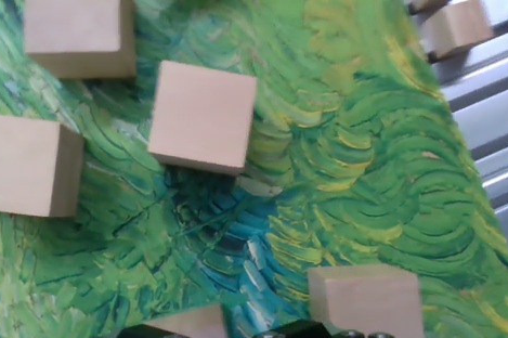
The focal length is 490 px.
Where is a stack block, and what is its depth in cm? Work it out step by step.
Location: (363, 296)
Edge pixels: (308, 278), (422, 315)
Span in the image = √((422 − 308)² + (315 − 278)²) = 120 px
Actual span ≈ 7.6 cm
Distance = focal length × actual span ÷ span in the image = 490 × 7.6 ÷ 120 = 31.0 cm
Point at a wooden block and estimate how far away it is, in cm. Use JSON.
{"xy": [77, 30], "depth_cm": 30.2}
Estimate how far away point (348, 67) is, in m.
0.37
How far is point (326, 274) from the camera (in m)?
0.32
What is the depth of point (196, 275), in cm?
35.5
